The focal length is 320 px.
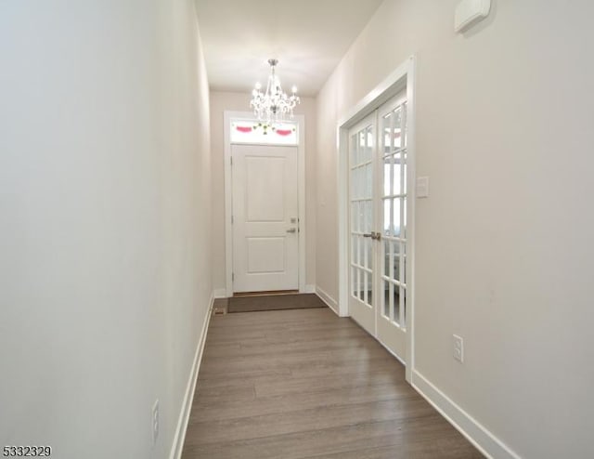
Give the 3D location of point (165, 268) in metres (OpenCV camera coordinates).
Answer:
(-0.54, 0.16, 1.30)

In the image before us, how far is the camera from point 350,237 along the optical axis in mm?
3424

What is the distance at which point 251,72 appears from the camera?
145 inches

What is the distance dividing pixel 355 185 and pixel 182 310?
2187 mm

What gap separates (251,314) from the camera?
362 cm

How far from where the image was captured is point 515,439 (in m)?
1.35

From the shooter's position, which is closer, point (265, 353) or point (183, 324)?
point (183, 324)

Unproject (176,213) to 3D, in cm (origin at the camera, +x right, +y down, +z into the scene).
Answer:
(-60, -8, 158)

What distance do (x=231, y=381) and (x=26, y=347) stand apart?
1887mm

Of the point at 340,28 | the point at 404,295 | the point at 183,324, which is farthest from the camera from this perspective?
the point at 340,28

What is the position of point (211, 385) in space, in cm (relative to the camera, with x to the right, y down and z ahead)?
(-57, 104, 211)

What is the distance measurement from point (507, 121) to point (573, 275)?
679mm

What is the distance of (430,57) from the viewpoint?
6.19 feet

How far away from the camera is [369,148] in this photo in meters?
2.94

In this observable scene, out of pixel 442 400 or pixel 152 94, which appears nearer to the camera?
pixel 152 94

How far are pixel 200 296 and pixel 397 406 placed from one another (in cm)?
171

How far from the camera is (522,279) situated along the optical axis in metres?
1.31

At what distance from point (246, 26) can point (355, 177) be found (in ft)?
5.59

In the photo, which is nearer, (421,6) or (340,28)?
(421,6)

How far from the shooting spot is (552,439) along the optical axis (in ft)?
3.93

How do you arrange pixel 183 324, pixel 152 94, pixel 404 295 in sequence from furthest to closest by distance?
pixel 404 295, pixel 183 324, pixel 152 94

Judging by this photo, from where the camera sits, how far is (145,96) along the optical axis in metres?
1.03

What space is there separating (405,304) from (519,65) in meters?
1.63
